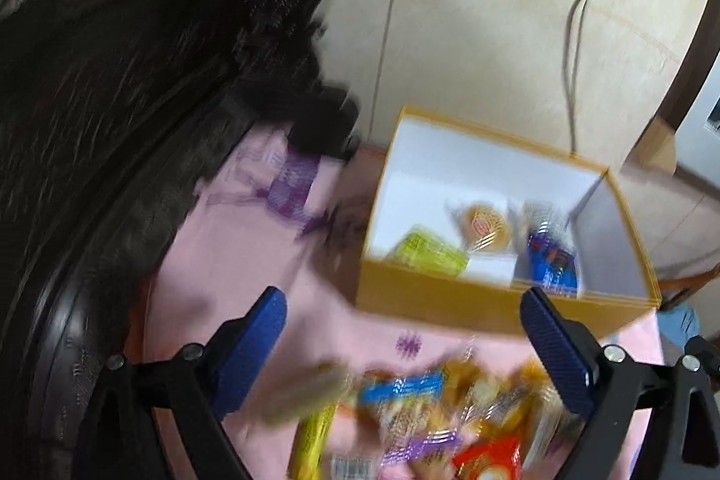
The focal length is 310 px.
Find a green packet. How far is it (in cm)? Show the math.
Pixel: (431, 253)
Edges: (399, 241), (466, 266)
Span in the image = √((466 − 399)² + (266 − 241)²) = 72 px
Actual span ≈ 8.8 cm
Depth = focal length × actual span ÷ span in the image = 310 × 8.8 ÷ 72 = 37.9 cm
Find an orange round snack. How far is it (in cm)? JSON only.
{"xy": [485, 225], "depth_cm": 38.9}
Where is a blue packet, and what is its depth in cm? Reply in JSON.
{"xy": [551, 265], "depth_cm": 35.4}
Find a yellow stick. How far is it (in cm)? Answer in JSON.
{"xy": [312, 446], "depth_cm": 19.5}
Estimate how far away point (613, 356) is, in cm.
6.3
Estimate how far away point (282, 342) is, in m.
0.273
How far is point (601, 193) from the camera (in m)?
0.397
